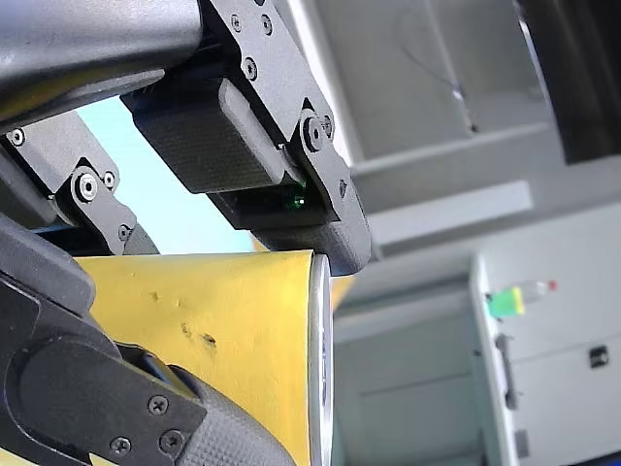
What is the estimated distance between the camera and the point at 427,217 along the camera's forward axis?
2.44m

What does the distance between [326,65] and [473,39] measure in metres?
0.59

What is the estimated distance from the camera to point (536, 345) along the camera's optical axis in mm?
2081

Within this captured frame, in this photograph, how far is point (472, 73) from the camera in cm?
225.4

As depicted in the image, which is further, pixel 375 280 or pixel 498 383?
pixel 375 280

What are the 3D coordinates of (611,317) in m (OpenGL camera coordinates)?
(1.229, -0.181, -1.984)

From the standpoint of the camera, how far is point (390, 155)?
2.40 m

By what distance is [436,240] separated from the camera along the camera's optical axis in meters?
2.44

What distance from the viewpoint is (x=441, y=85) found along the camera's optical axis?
230.3 cm

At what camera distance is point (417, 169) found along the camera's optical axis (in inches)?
95.10

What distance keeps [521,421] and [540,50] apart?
1322mm

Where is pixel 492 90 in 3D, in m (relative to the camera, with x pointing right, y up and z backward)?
(0.861, 0.659, -2.243)

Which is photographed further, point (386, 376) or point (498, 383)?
point (386, 376)

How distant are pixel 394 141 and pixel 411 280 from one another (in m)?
0.54

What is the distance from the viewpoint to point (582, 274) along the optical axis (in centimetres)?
201.9

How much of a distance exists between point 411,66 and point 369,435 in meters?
1.37

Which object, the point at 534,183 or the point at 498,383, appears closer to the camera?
the point at 498,383

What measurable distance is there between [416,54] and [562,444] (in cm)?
155.0

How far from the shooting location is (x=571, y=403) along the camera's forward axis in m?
2.04

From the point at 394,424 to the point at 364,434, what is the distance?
0.12 meters

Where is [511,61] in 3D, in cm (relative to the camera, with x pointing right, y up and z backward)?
(93.9, 77.2, -219.2)
